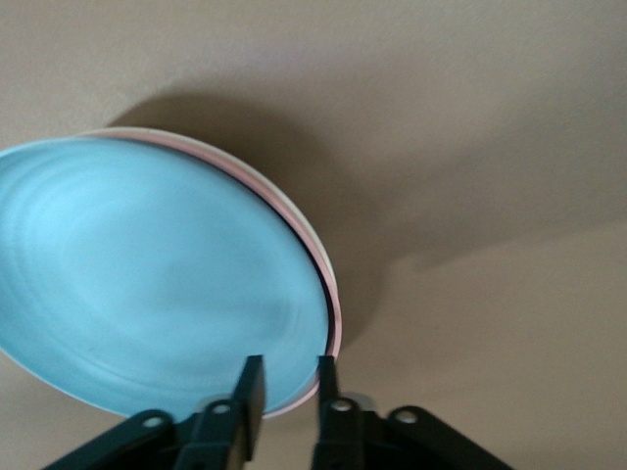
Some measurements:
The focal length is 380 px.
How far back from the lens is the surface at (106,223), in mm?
197 millimetres
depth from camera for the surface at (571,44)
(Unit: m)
0.159 metres
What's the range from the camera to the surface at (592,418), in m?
0.267 metres
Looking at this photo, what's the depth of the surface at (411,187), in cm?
19.9 centimetres
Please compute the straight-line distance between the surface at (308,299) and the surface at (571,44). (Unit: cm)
16.6 centimetres
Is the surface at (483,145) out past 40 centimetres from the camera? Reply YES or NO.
NO
